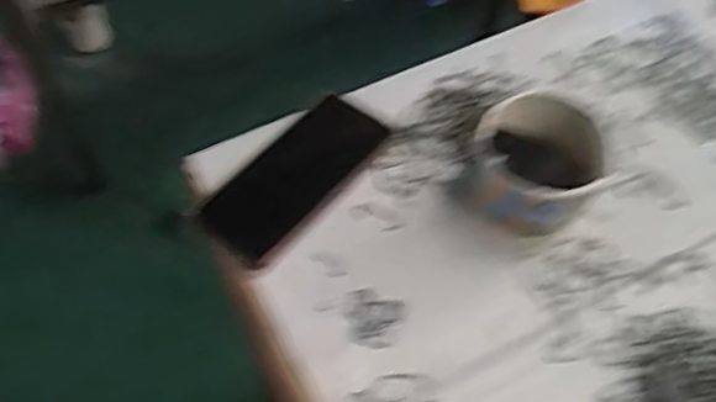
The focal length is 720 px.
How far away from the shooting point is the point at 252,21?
184.5 cm

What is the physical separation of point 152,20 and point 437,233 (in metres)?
1.420

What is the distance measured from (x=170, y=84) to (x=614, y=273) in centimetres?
130.9

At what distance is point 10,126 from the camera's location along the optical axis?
1.515 meters

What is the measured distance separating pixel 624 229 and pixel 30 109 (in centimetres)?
133.0

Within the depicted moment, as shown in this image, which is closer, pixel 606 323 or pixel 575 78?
pixel 606 323

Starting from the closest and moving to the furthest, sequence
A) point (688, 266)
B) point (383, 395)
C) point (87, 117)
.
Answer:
point (383, 395), point (688, 266), point (87, 117)

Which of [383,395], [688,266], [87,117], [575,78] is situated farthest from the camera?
[87,117]

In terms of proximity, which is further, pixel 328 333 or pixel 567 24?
pixel 567 24

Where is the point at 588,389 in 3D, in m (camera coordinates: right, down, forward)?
(0.157, 0.128, 0.494)

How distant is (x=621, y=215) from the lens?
56.6 cm

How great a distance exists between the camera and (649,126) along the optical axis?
61.8cm

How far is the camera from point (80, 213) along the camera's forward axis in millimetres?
1560

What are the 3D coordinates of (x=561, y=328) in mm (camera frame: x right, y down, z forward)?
(145, 91, 517)

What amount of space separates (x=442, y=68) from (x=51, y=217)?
118.6 centimetres

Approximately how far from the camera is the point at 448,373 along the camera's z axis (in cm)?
49.9

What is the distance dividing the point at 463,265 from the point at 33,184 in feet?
4.182

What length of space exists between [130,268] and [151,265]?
48 mm

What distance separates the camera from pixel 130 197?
5.134 feet

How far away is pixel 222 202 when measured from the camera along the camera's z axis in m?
0.554

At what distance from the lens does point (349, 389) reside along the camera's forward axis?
494mm

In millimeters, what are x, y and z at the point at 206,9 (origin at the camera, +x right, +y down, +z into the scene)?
(-376, -478, 1803)

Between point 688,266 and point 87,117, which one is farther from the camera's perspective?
point 87,117
